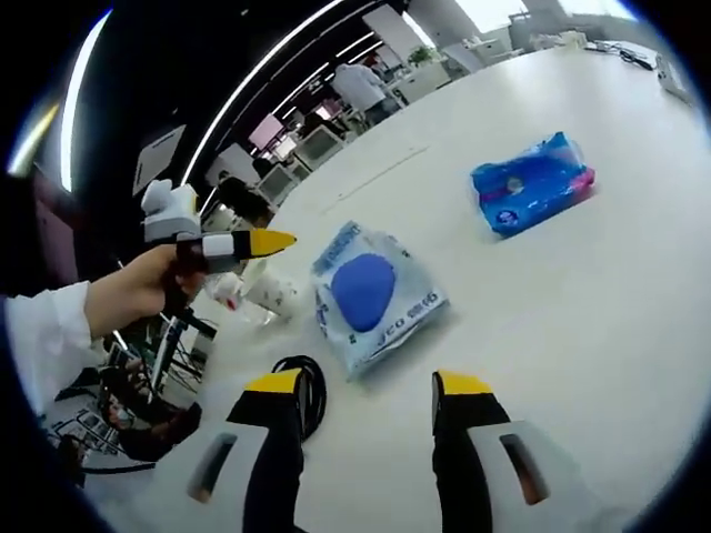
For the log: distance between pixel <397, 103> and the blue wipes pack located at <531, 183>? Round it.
Taking depth into account, pixel <397, 103> and the blue wipes pack located at <531, 183> are 2.8 metres apart.
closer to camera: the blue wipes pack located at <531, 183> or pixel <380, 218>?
Measured from the camera, the closer of the blue wipes pack located at <531, 183> and pixel <380, 218> is the blue wipes pack located at <531, 183>.
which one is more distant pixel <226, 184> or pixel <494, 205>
Of pixel <226, 184> and pixel <494, 205>, the one with the larger depth is pixel <226, 184>.
